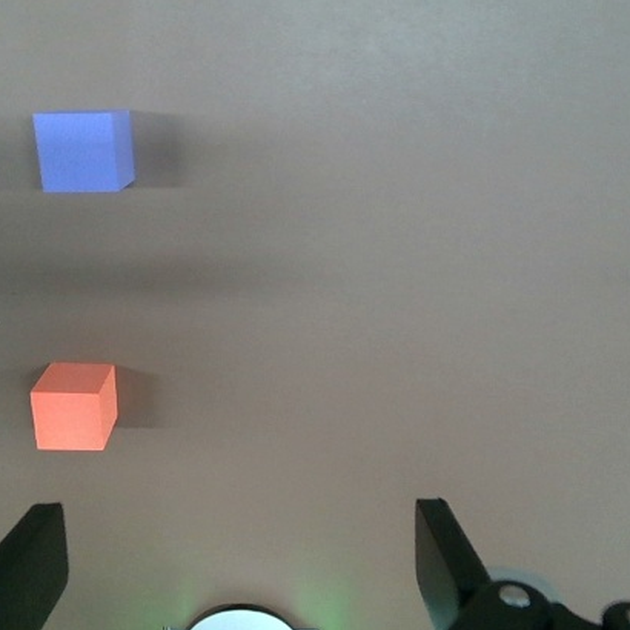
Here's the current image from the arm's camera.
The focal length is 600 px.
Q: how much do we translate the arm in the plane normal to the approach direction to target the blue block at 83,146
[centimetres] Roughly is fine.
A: left by 14; up by 14
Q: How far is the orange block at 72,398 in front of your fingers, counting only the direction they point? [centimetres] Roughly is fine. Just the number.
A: 36
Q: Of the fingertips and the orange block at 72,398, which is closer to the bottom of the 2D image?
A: the fingertips
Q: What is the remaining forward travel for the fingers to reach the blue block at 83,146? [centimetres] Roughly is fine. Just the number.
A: 31
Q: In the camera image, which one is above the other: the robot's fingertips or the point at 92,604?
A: the robot's fingertips
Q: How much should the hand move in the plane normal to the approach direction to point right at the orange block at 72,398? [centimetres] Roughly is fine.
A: left by 17; down by 8
